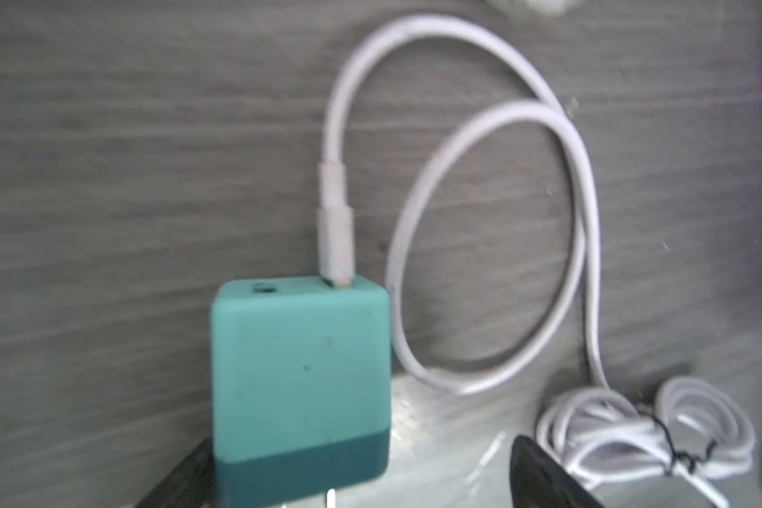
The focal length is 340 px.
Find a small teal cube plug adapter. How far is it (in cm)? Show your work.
Pixel: (302, 352)
Edges: (212, 396), (390, 391)
Size in pixels = √((390 - 212)² + (396 - 391)²) = 178 px
Actual size ≈ 3.7 cm
Distance from the camera = focal length · actual size / size in pixels = 340 · 3.7 / 178 = 7.1 cm
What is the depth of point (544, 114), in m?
0.110
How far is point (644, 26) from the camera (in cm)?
12.3
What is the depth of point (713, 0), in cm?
13.2
